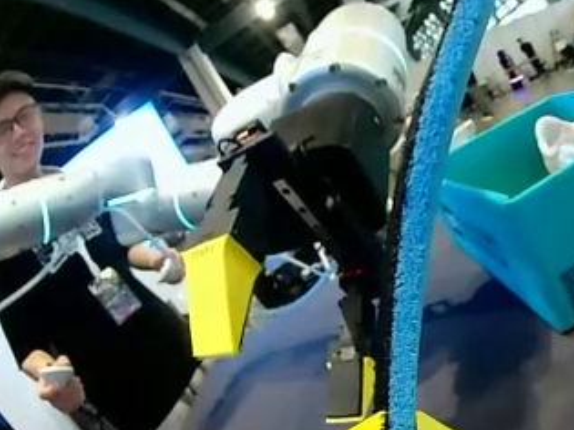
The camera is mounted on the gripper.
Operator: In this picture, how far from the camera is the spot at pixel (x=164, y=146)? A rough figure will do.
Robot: ~195 cm
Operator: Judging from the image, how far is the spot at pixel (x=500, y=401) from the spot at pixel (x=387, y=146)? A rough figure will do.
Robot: ~23 cm
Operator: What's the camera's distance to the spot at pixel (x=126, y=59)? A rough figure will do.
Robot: ~576 cm
